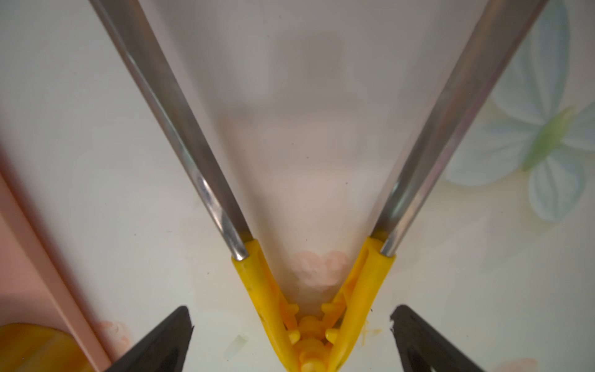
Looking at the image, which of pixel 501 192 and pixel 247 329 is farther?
pixel 247 329

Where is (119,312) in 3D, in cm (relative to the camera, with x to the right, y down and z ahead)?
(-13.0, 8.2, 15.6)

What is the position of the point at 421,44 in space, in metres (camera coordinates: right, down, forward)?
(0.060, -0.064, 0.096)

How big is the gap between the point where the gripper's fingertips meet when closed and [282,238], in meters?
0.045

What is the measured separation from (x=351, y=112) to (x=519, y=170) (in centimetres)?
10.0

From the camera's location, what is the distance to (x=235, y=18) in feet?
0.306

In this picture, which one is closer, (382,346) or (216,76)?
(216,76)

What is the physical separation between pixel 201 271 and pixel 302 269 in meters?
0.069

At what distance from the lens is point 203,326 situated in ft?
0.523

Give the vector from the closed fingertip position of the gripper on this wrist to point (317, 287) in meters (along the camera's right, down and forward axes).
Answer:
(0.017, 0.010, 0.050)

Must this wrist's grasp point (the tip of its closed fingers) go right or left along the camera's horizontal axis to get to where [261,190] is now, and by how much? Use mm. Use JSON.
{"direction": "left", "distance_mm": 18}

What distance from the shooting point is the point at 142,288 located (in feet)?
0.483

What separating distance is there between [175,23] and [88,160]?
0.084 meters

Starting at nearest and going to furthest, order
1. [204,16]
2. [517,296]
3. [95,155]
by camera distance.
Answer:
1. [204,16]
2. [95,155]
3. [517,296]

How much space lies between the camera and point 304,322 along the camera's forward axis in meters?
0.148

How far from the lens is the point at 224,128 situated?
4.30 inches

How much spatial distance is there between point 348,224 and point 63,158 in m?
0.166

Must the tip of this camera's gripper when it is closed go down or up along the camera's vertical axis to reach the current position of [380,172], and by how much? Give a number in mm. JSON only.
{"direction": "up", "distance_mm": 62}

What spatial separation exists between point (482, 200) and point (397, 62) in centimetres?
9.0

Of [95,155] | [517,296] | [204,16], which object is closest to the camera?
[204,16]

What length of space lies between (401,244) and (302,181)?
0.245 feet

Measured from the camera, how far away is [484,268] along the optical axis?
139mm

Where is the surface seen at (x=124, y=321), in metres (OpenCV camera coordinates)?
(-0.129, 0.091, 0.159)

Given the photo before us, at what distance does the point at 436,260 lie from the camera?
0.448 feet

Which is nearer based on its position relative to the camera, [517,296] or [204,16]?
[204,16]

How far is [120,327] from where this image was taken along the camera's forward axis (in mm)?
161

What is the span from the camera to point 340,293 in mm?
137
